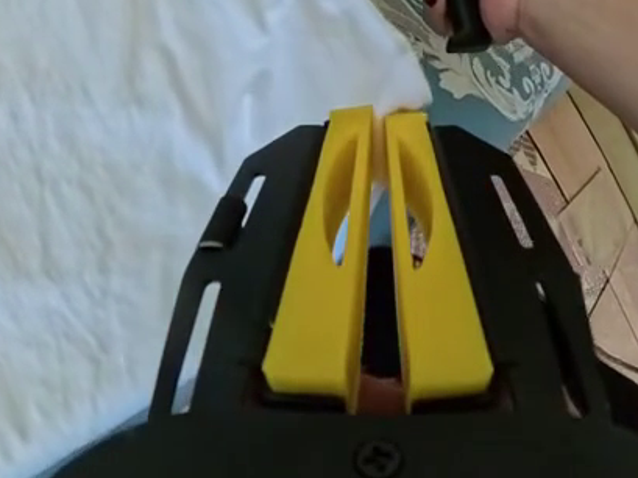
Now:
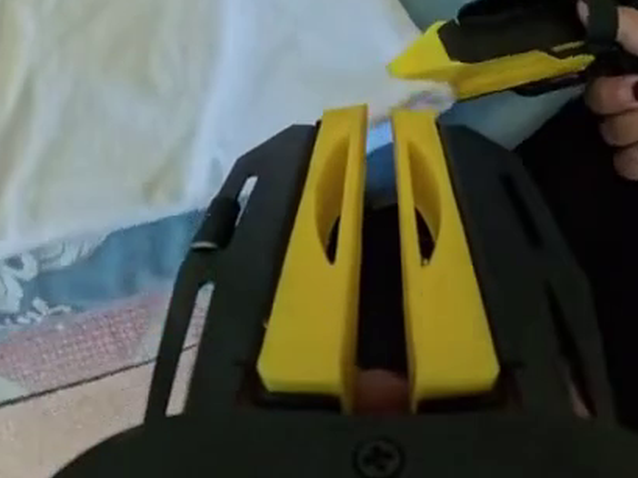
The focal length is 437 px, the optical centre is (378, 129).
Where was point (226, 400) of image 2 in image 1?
on the gripper
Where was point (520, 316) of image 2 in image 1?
on the gripper
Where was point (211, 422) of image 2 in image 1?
on the gripper
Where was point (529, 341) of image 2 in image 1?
on the gripper
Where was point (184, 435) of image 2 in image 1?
on the gripper
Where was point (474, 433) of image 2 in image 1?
on the gripper
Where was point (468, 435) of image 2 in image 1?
on the gripper
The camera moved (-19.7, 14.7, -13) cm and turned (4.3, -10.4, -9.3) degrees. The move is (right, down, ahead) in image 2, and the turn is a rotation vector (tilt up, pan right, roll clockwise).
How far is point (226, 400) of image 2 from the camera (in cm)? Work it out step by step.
Match in image 1: it moves with the camera, so can't triangulate
Estimated depth ≈ 5.7 cm
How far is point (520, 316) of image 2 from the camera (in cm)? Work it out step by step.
Match in image 1: it moves with the camera, so can't triangulate
Estimated depth ≈ 6.9 cm
